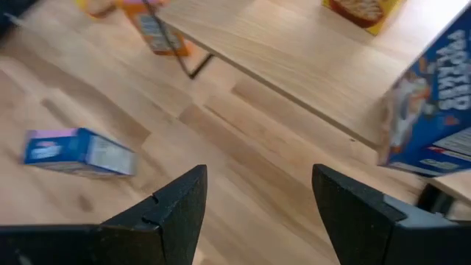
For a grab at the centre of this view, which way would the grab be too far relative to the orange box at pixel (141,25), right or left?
right
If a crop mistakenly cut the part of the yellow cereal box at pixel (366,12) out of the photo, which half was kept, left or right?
left
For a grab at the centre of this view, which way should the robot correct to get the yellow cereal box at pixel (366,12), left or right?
right
